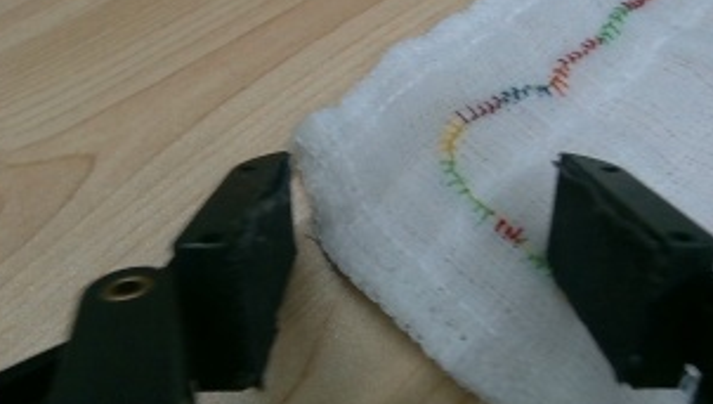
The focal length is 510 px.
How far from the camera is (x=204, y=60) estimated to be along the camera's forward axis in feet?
0.429

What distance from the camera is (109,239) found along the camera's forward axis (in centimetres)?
10.9

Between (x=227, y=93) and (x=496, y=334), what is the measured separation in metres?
0.083

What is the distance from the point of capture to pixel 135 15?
0.453 ft

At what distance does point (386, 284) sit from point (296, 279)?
0.018m

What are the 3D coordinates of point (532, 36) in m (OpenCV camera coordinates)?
(0.047, -0.044, 0.134)

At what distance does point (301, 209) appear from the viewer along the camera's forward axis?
10.1 cm

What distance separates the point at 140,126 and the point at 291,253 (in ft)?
0.163

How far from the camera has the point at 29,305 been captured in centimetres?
10.3

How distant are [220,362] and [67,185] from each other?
0.219 ft

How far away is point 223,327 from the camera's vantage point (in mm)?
71

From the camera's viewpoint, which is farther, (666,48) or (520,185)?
(666,48)

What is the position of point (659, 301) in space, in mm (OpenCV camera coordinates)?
(40, 13, 65)

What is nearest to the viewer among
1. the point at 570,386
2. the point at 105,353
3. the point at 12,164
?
the point at 105,353

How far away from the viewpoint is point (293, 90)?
12.6 centimetres

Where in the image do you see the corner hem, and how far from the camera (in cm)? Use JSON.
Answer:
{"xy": [331, 161], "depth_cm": 10.1}

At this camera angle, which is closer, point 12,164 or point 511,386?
point 511,386

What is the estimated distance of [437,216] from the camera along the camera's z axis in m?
0.109
